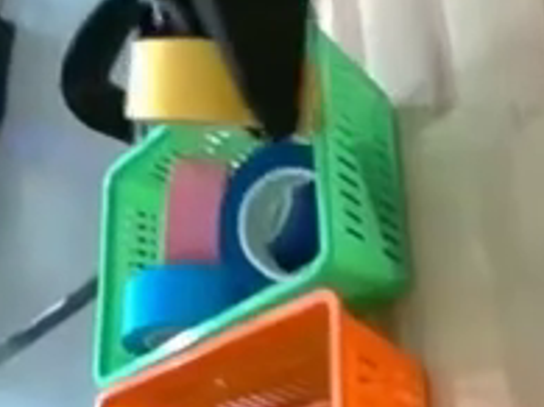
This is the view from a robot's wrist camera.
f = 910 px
The z-distance from the camera to the spot at (316, 163) is 325 millimeters.
From where the picture was taken, the spot at (93, 188) is about 2610 millimeters away.
The camera is separated from the spot at (272, 48) by 274 millimeters.
The depth of the spot at (68, 388) is 2343 millimeters.
The range from the camera to the spot at (199, 291) is 370 millimeters.
